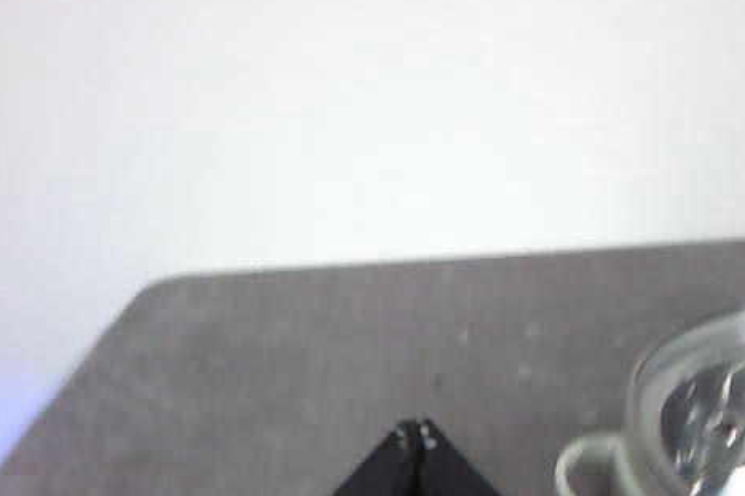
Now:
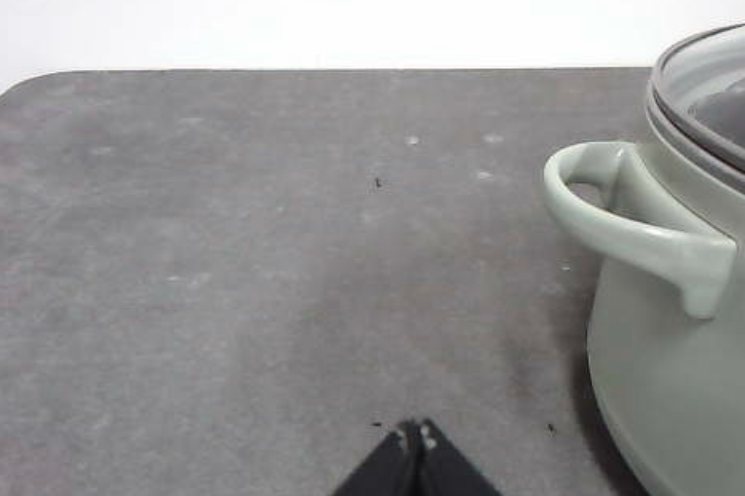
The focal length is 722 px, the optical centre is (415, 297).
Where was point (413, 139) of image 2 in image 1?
[466, 334]
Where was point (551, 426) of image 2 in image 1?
out of view
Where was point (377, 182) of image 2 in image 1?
[437, 382]
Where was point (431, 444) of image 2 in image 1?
on the gripper
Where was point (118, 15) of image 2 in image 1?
[221, 229]
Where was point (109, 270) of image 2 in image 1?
[234, 482]
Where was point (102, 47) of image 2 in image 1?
[208, 254]
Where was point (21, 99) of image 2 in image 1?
[146, 306]
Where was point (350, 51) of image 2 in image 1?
[409, 245]
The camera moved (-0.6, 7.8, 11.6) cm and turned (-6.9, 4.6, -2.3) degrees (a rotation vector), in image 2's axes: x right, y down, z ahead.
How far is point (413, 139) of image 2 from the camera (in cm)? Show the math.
Match in image 1: (466, 334)
Lens distortion: small
Without the rotation = (466, 334) rotated by (6.9, -4.6, 2.3) degrees = (408, 248)
Disparity in y = 248 - 139 = 109 px
Pixels from centre = 248 - 297 = -49 px
Depth = (focal length × move down - pixels from centre × move ahead) / disparity = (722 × 7.8 - (-49) × 11.6) / 109 = (5631.6 - (-568.4)) / 109 = 6200 / 109 = 56.9 cm
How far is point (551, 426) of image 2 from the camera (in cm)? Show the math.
Match in image 1: out of view, so can't triangulate
Depth by eye ≈ 30.2 cm
